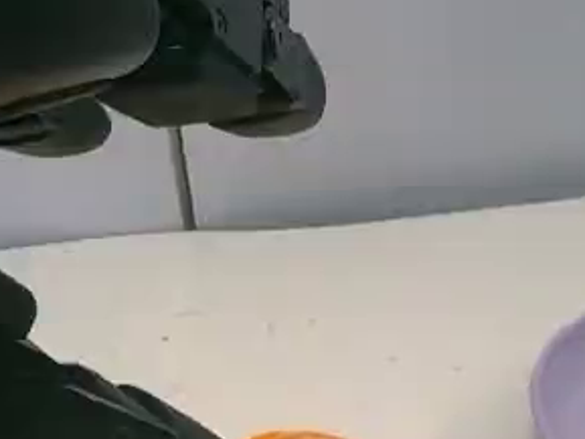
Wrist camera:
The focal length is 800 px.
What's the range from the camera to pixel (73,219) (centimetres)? The camera is 54.2 cm from pixel (73,219).
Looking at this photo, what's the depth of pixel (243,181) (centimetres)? Estimated at 53.2 cm.
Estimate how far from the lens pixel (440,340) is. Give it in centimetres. Roughly 37.4 cm.
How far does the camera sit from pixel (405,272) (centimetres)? Estimated at 45.1 cm.
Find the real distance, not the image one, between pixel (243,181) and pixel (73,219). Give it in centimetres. About 12.2 cm.
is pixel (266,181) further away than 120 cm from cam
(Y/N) N
